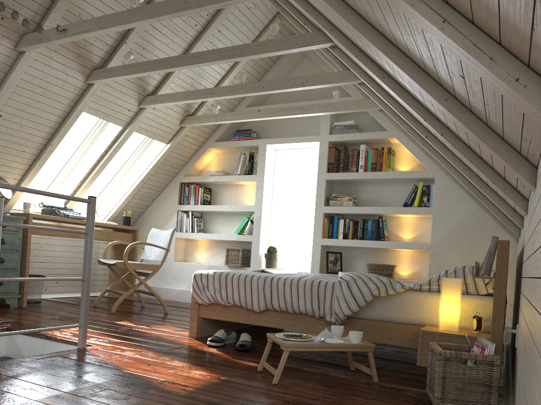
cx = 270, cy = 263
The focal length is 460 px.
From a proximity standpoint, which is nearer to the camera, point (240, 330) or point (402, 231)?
point (240, 330)

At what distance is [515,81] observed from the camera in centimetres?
76

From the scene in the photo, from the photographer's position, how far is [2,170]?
3.95m

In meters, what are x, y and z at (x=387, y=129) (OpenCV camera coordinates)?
(1.10, -1.25, 4.36)

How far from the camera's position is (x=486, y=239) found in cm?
395

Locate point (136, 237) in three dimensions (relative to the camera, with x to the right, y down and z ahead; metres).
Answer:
(-1.48, -0.28, 5.10)

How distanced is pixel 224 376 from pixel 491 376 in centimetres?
113

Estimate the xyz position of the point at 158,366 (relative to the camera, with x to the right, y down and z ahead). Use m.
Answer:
(-0.54, 0.50, 2.24)

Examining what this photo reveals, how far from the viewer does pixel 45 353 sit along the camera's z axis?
110 inches

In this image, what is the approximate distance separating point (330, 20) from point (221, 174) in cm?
313

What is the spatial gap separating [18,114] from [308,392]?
3.19 m

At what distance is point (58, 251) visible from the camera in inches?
191

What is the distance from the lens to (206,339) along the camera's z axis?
302 cm

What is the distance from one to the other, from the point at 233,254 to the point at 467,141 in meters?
3.46

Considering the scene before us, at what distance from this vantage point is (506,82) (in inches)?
30.3

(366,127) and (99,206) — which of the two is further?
(99,206)

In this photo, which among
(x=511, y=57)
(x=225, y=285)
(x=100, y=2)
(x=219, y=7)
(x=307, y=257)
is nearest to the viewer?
(x=511, y=57)

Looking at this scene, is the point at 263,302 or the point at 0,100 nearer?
the point at 263,302

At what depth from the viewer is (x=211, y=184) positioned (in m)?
5.48

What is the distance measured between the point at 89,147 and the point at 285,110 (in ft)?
6.40

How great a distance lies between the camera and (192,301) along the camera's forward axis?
3.09 meters

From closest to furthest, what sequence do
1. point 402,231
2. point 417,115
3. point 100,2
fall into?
point 417,115, point 100,2, point 402,231

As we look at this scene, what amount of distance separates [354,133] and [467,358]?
312 centimetres
